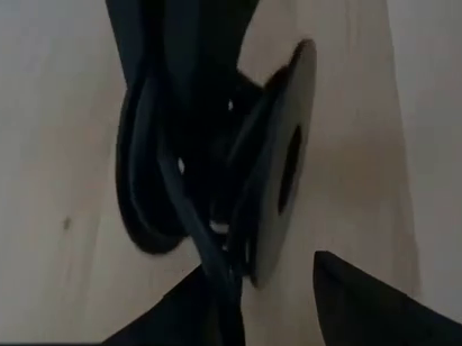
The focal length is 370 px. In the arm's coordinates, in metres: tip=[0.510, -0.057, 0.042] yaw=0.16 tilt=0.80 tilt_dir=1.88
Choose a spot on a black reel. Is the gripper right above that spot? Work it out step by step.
Black reel: at (211, 142)
Where the gripper would land: (278, 290)
Gap right in the image ≈ -0.013 m
Gap up in the image ≈ 0.026 m
Image right, in the arm's axes = (cos(yaw), sin(yaw)) = (cos(0.16), sin(0.16)) = (0.987, 0.159)
Image up, in the arm's axes = (-sin(yaw), cos(yaw)) = (-0.159, 0.987)
Move = gap right * image right + gap up * image up = -0.013 * (0.987, 0.159) + 0.026 * (-0.159, 0.987) = (-0.017, 0.024) m
Target = tip + move = (0.510, -0.057) + (-0.017, 0.024) = (0.493, -0.033) m
Length of the move = sqrt((-0.017)^2 + 0.024^2) = 0.029 m
Lined up (within 0.02 m)? 0.029 >= 0.02, so no
